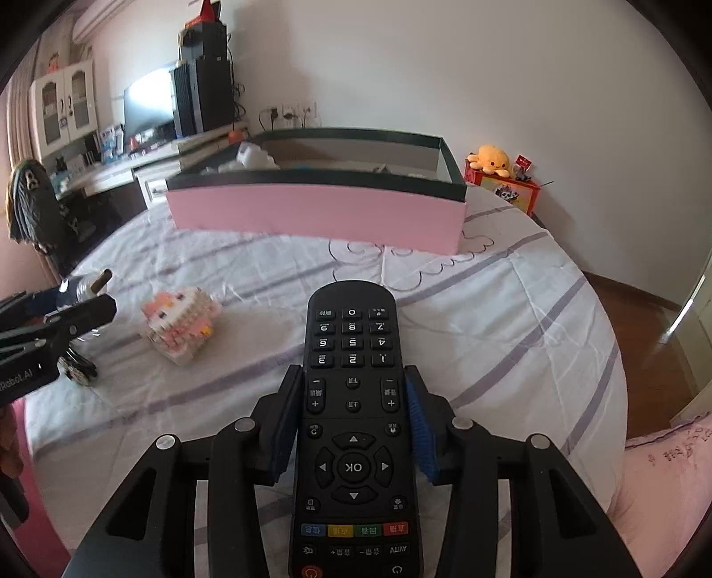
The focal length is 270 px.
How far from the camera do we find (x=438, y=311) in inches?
6.13

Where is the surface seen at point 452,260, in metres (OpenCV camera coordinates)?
(0.077, -0.034, 0.196)

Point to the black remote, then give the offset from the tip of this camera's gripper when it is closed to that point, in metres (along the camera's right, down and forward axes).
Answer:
(354, 400), offset (0.000, 0.000, -0.030)

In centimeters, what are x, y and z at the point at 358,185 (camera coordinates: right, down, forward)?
(0.5, -8.6, 18.4)

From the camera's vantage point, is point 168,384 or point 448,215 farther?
point 448,215

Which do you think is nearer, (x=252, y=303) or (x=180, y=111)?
(x=252, y=303)

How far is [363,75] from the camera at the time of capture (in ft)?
2.965

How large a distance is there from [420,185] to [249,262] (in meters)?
0.136

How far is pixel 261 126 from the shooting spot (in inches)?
44.31

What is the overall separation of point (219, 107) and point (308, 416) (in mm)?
1370

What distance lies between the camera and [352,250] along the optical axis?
0.669 feet

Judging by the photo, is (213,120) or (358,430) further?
(213,120)

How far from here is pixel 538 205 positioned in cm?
113.7

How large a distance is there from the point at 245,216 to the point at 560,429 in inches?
10.64

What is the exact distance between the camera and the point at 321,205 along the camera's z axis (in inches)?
7.86

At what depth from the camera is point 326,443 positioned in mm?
88

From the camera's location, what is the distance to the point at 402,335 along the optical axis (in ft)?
0.471

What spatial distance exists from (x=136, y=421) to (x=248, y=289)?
0.110m
